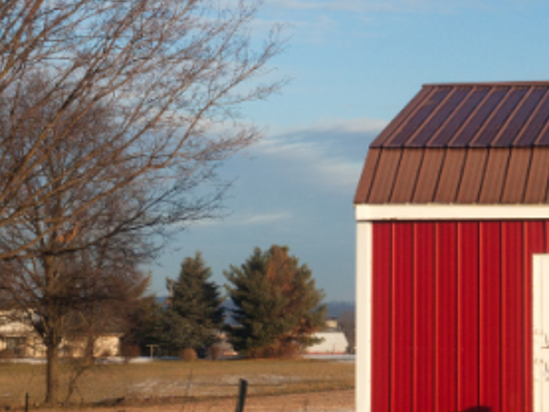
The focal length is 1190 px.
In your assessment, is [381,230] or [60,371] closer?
[381,230]

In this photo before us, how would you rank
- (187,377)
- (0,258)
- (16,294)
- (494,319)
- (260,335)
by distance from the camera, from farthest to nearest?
(260,335) → (187,377) → (16,294) → (0,258) → (494,319)

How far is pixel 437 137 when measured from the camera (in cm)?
1164

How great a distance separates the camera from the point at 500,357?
10.8 m

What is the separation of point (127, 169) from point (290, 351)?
48573mm

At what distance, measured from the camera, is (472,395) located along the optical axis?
1089 centimetres

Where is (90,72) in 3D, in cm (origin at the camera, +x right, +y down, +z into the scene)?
(-191, -140, 1273)

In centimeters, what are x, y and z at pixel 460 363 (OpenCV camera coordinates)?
(173, 146, 1093)

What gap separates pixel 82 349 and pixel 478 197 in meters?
21.4

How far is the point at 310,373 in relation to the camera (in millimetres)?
43569

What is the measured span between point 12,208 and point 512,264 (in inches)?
221

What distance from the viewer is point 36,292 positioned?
2864cm

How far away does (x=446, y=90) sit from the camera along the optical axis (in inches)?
540

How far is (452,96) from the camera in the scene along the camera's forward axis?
1345cm

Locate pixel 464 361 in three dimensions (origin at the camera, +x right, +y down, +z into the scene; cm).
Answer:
(176, 145, 1092)

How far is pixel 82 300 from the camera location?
26.6 m

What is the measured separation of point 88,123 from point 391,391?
18.1ft

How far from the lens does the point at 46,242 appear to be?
1679cm

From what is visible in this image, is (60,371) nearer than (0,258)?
No

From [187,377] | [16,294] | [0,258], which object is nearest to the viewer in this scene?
[0,258]

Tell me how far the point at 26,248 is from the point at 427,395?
218 inches

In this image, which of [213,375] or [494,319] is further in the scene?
[213,375]

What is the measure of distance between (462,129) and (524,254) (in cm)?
166
